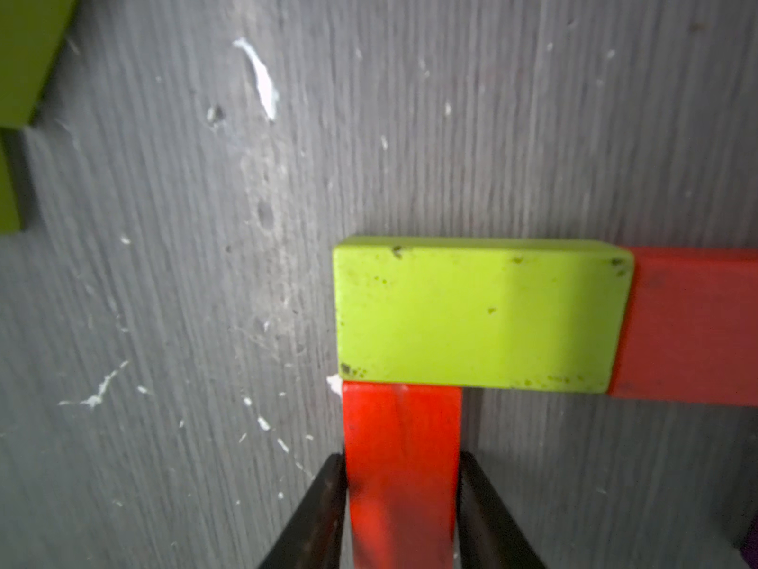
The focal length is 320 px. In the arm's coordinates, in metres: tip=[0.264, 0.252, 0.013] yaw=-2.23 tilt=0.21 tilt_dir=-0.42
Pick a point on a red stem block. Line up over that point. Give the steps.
Red stem block: pixel (745, 324)
Spot straight below the gripper: (407, 468)
Gap right in the image ~ 0.066 m
Gap up in the image ~ 0.051 m
Image right, in the arm's axes = (cos(yaw), sin(yaw)) = (cos(-2.23), sin(-2.23)) = (-0.612, -0.790)
Image up, in the arm's axes = (-sin(yaw), cos(yaw)) = (0.790, -0.612)
Move = gap right * image right + gap up * image up = 0.066 * (-0.612, -0.790) + 0.051 * (0.790, -0.612) = (0.000, -0.083) m
Goal = tip + move = (0.264, 0.252) + (0.000, -0.083) = (0.264, 0.169) m
Distance to move = sqrt(0.000**2 + (-0.083)**2) = 0.083 m
Lined up already (within 0.02 m)? 0.083 >= 0.02, so no
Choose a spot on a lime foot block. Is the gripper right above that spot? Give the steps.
Lime foot block: pixel (478, 315)
Spot straight below the gripper: (407, 468)
Gap right in the image ~ 0.016 m
Gap up in the image ~ 0.051 m
Image right, in the arm's axes = (cos(yaw), sin(yaw)) = (cos(-2.23), sin(-2.23)) = (-0.612, -0.790)
Image up, in the arm's axes = (-sin(yaw), cos(yaw)) = (0.790, -0.612)
Move = gap right * image right + gap up * image up = 0.016 * (-0.612, -0.790) + 0.051 * (0.790, -0.612) = (0.030, -0.044) m
Goal = tip + move = (0.264, 0.252) + (0.030, -0.044) = (0.294, 0.208) m
Distance to move = sqrt(0.030**2 + (-0.044)**2) = 0.053 m
Lined up (within 0.02 m)? 0.053 >= 0.02, so no
